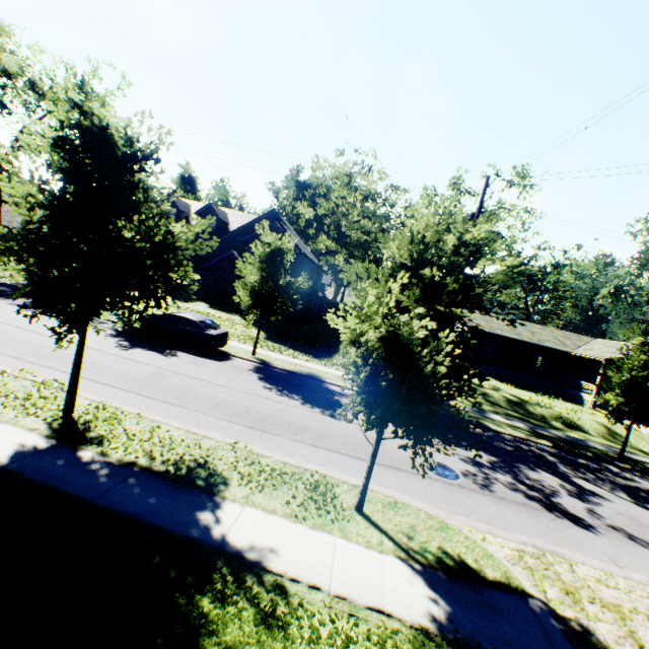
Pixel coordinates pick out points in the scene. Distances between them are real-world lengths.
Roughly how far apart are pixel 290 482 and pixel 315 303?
39.1 m

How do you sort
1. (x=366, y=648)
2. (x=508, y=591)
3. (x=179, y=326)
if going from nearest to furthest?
1. (x=366, y=648)
2. (x=508, y=591)
3. (x=179, y=326)

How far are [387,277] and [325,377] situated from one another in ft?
38.5

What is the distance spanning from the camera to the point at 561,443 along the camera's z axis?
1619 cm

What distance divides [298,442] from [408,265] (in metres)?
5.99

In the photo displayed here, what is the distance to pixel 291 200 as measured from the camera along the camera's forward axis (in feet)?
242

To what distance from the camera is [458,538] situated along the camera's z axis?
21.9ft

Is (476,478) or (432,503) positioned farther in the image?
(476,478)

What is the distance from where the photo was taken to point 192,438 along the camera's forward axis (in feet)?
26.0

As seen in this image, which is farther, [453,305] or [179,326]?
[179,326]

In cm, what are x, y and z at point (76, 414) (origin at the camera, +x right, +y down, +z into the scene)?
(-589, 213, 771)

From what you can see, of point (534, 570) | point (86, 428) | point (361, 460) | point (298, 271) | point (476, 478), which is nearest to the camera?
point (534, 570)

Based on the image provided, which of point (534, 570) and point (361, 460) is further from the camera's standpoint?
point (361, 460)

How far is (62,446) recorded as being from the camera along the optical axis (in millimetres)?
6426

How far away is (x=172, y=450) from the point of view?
284 inches

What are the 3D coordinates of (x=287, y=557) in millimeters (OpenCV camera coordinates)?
(-586, 3687, 5141)

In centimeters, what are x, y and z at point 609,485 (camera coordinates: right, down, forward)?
(1084, 611, 1233)

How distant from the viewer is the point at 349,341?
594 cm

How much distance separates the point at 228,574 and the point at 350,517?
2.65 metres

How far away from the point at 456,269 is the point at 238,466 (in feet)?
20.0

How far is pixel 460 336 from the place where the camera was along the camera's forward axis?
5.85 m

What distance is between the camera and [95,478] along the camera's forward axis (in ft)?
19.0

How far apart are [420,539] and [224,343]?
1360 cm
